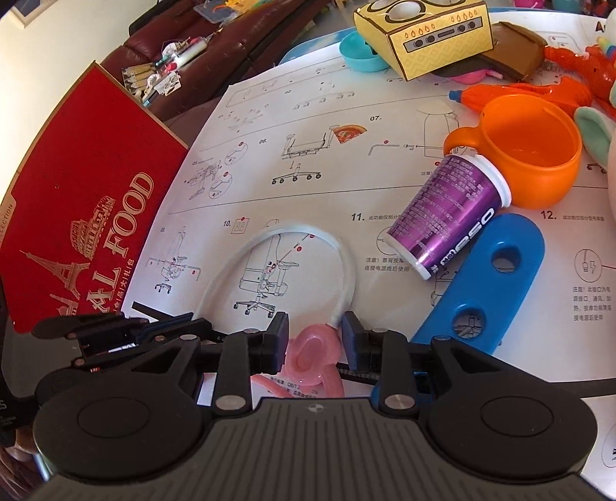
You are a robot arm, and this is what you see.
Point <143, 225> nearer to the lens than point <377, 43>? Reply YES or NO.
NO.
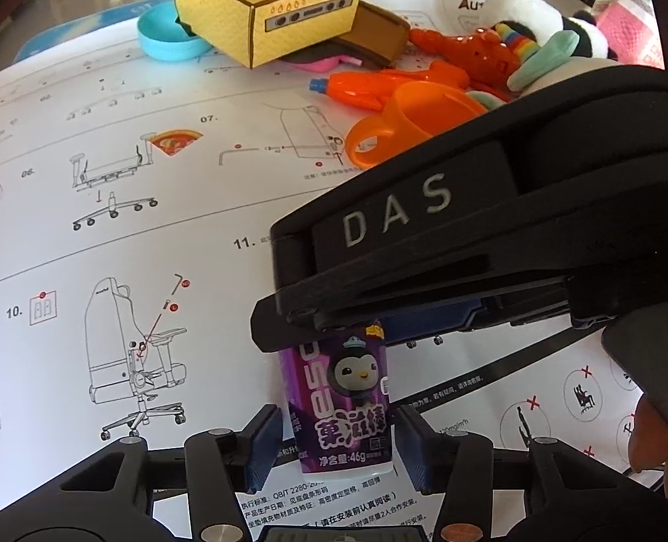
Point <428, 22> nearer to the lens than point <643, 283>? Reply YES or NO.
NO.
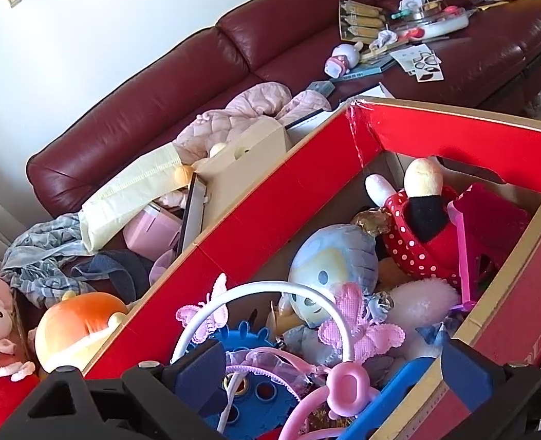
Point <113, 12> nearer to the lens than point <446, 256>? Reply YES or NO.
NO.
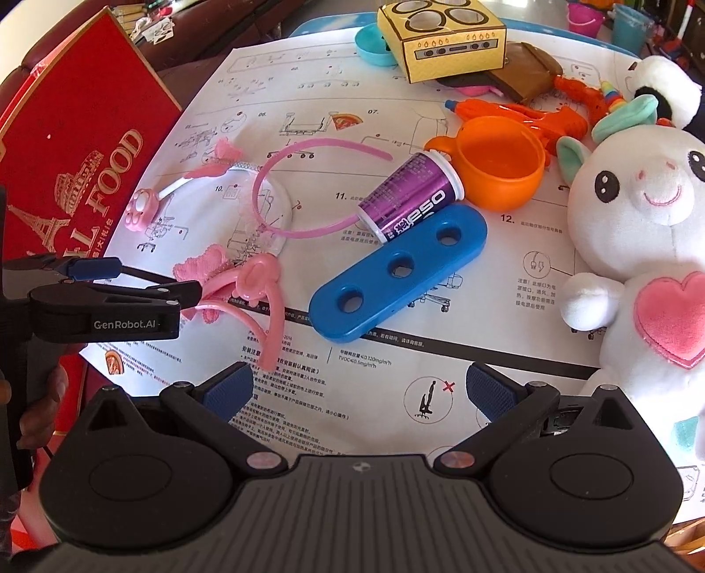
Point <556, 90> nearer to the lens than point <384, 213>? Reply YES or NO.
NO.
